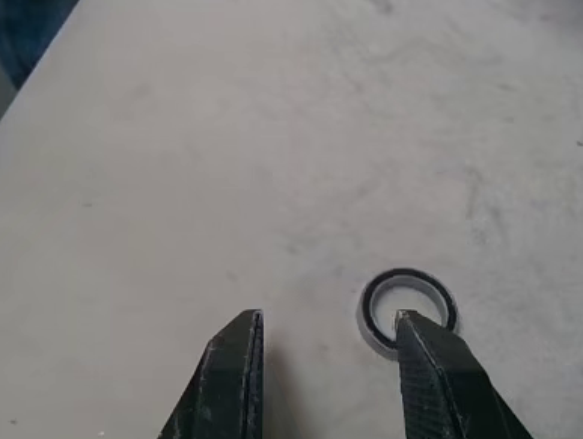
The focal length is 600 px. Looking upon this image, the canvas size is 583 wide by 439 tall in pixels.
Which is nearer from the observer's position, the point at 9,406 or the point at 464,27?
the point at 9,406

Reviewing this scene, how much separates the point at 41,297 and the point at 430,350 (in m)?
0.074

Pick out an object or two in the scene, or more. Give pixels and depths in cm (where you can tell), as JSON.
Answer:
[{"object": "small black ring", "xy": [368, 300]}, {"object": "scuffed beige table", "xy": [243, 79], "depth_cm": 15.0}]

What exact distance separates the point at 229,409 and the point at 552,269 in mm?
85

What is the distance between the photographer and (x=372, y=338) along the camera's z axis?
11.5 centimetres

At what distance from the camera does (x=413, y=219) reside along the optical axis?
0.132 metres

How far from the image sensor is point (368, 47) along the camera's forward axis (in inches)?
6.28

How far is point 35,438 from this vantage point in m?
0.099

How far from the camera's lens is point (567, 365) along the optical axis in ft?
0.384

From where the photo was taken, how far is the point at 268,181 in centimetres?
13.4

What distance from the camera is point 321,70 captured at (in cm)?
15.4

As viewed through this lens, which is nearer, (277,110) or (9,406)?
(9,406)

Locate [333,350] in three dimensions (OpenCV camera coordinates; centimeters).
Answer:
(0.8, 2.5, 11.3)

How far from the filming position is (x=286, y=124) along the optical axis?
143 mm

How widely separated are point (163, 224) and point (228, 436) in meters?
0.063

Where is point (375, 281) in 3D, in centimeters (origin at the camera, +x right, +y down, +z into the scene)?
(1.7, 1.3, 12.2)

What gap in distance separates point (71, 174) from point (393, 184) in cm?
7.2
